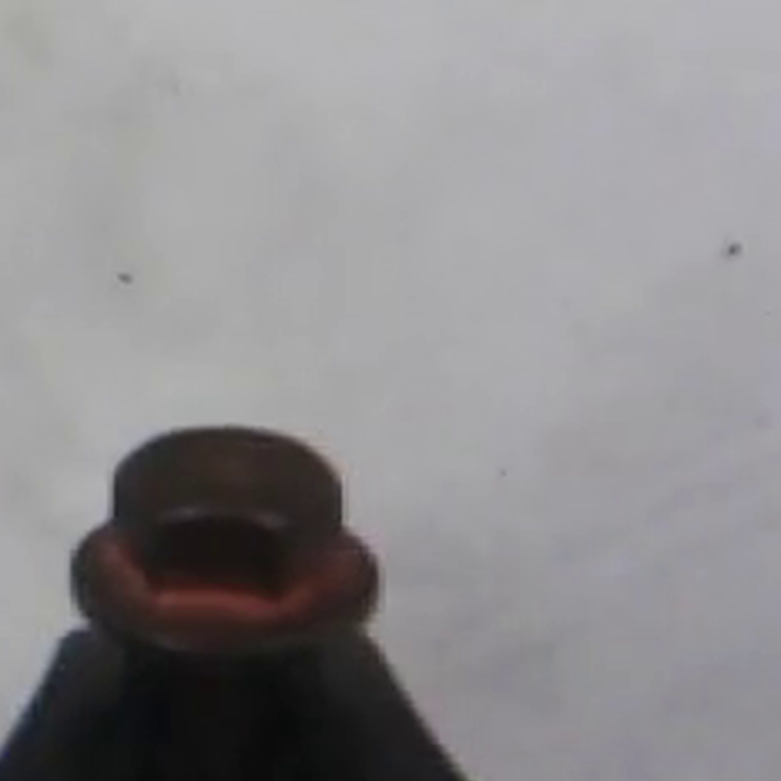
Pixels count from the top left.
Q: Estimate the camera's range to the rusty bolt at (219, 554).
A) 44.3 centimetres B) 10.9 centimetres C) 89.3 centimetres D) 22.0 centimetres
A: B) 10.9 centimetres
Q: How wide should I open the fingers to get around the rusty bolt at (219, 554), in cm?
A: 1.9 centimetres.
